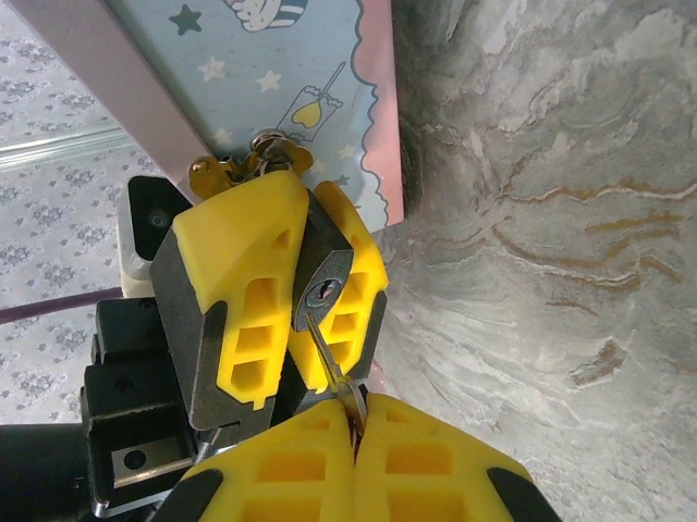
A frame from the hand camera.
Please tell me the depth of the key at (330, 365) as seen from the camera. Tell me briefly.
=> Around 98 mm.
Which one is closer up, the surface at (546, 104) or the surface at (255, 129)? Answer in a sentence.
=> It's the surface at (546, 104).
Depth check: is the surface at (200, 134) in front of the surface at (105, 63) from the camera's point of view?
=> No.
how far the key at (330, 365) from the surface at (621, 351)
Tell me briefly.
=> Looks like 67 mm.
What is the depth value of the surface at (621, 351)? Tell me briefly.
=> About 97 mm.
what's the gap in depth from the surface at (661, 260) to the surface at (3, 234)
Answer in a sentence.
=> It's 662 mm deeper.
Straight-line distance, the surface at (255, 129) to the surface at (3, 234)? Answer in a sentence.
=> I'd say 854 mm.
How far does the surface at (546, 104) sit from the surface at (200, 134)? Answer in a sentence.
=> My estimate is 87 mm.
